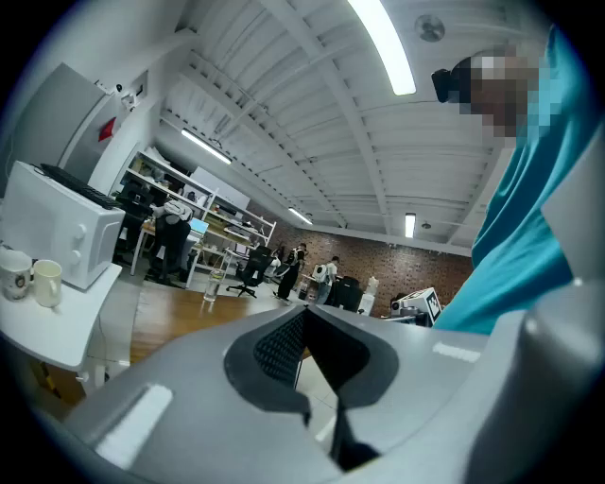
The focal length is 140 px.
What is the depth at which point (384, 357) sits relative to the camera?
0.046 metres

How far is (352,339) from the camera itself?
6.4cm

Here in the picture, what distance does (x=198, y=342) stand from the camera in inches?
2.02

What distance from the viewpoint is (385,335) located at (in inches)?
2.39

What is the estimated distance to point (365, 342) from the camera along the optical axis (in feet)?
0.191

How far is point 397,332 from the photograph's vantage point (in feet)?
0.199

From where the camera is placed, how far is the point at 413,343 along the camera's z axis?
50 millimetres

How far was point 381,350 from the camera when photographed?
2.01 inches

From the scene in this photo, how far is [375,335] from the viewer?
0.203 ft
